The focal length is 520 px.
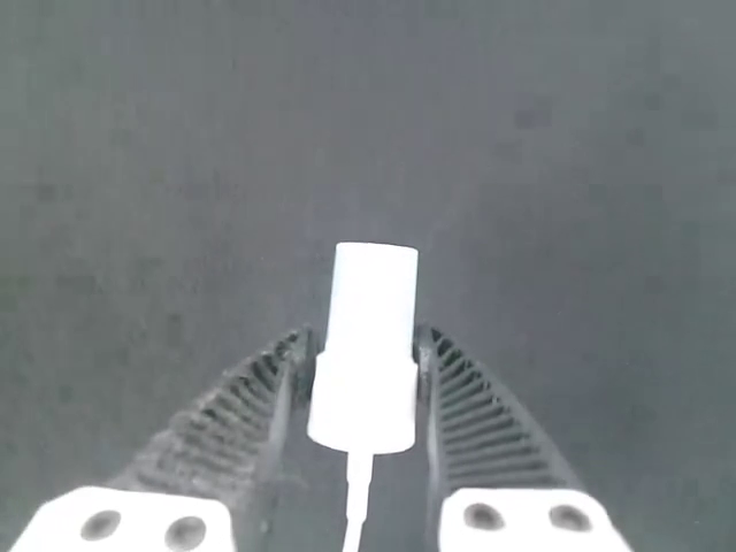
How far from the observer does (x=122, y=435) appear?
0.232 metres

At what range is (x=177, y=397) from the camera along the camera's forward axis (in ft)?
0.774

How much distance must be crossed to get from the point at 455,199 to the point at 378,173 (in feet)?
0.132

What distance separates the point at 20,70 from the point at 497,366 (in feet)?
0.869

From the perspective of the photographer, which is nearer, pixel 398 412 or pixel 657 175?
pixel 398 412

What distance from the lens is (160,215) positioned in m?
0.243

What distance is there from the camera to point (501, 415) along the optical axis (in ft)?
0.329

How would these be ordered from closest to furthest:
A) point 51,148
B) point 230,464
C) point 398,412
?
1. point 230,464
2. point 398,412
3. point 51,148

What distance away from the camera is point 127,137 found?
24.5 cm

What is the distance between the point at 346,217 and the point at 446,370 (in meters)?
0.148

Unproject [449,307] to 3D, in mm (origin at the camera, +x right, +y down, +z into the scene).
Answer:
(43, 18, 252)

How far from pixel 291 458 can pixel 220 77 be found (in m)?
0.183

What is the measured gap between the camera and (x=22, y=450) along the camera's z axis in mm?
227

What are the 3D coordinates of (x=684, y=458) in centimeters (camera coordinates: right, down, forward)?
(15.9, 9.2, 25.5)

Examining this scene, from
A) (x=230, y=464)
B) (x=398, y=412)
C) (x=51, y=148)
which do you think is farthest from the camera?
(x=51, y=148)

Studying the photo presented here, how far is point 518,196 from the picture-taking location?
261mm

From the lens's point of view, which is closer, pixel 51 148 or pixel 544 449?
pixel 544 449

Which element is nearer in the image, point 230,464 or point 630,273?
point 230,464

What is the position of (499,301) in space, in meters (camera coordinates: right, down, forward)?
(0.068, 0.016, 0.255)

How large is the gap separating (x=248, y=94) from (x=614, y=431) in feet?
0.790

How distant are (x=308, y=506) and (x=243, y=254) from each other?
0.119 metres

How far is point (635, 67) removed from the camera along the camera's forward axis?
0.273 meters

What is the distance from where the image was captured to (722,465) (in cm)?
25.7
